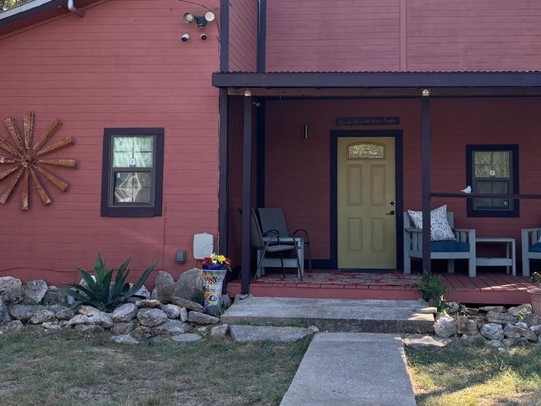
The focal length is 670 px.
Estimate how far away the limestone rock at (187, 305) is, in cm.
709.0
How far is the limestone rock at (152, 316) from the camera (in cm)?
682.4
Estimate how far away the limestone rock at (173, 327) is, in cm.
675.4
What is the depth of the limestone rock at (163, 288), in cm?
739.5
